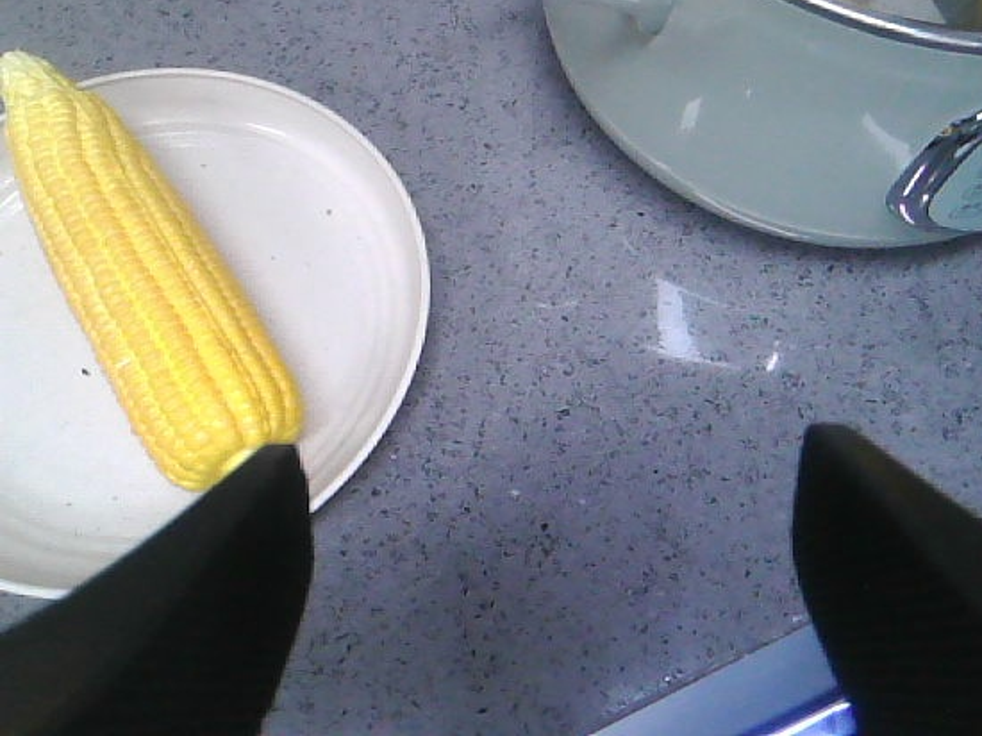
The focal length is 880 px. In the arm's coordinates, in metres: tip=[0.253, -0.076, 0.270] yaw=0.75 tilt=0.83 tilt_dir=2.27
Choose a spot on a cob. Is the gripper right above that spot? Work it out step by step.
Cob: pixel (204, 386)
Spot straight below the gripper: (505, 611)
Offset right in the image ≈ -0.096 m
Offset up in the image ≈ 0.060 m
Image right, in the arm's axes = (cos(yaw), sin(yaw)) = (cos(0.75), sin(0.75)) = (0.732, 0.682)
Image up, in the arm's axes = (-sin(yaw), cos(yaw)) = (-0.682, 0.732)
Move = offset right × image right + offset up × image up = -0.096 × (0.732, 0.682) + 0.060 × (-0.682, 0.732) = (-0.111, -0.022) m
New position = tip + move = (0.253, -0.076) + (-0.111, -0.022) = (0.142, -0.098) m
Distance to move = √((-0.111)² + (-0.022)²) = 0.113 m
Lined up (within 0.02 m)? 0.113 ≥ 0.02, so no
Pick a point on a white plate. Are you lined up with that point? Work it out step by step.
White plate: pixel (307, 209)
Spot straight below the gripper: (505, 611)
Offset right in the image ≈ -0.083 m
Offset up in the image ≈ 0.147 m
Image right, in the arm's axes = (cos(yaw), sin(yaw)) = (cos(0.75), sin(0.75)) = (0.732, 0.682)
Image up, in the arm's axes = (-sin(yaw), cos(yaw)) = (-0.682, 0.732)
Move = offset right × image right + offset up × image up = -0.083 × (0.732, 0.682) + 0.147 × (-0.682, 0.732) = (-0.161, 0.051) m
New position = tip + move = (0.253, -0.076) + (-0.161, 0.051) = (0.092, -0.025) m
Distance to move = √((-0.161)² + 0.051²) = 0.169 m
Lined up (within 0.02 m)? 0.169 ≥ 0.02, so no
